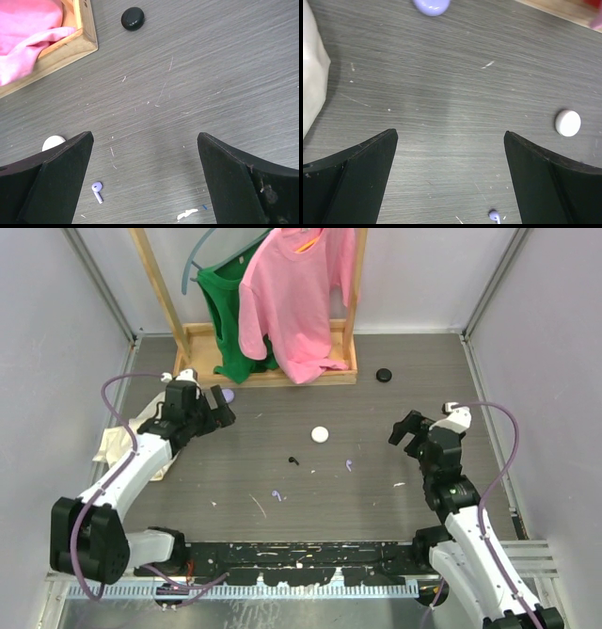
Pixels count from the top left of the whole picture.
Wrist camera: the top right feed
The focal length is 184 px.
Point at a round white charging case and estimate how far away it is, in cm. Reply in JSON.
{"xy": [568, 123], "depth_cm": 32.9}
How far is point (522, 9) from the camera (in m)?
0.290
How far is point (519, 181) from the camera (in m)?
0.117
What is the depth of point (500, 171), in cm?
31.2
